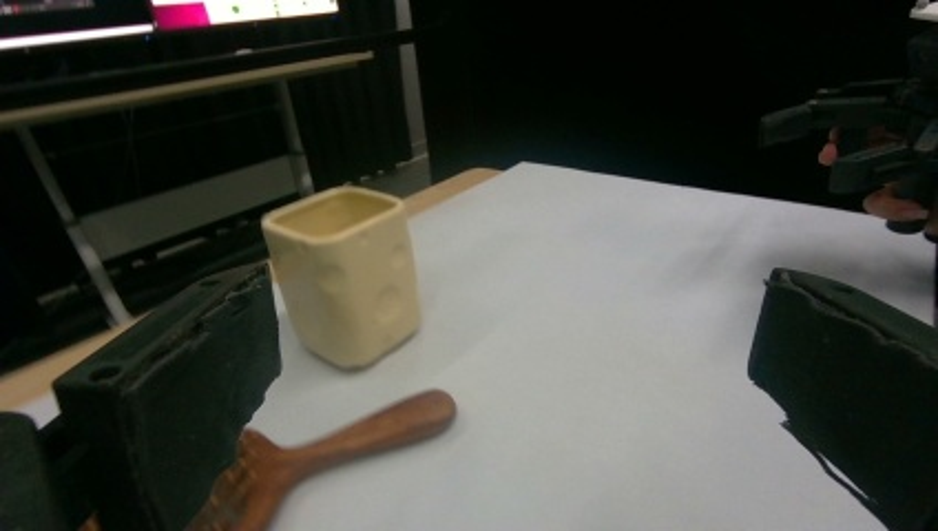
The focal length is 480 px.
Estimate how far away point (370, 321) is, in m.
0.342
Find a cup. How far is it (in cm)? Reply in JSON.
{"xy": [350, 266], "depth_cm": 31.5}
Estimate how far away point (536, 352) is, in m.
0.361
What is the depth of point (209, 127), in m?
1.703
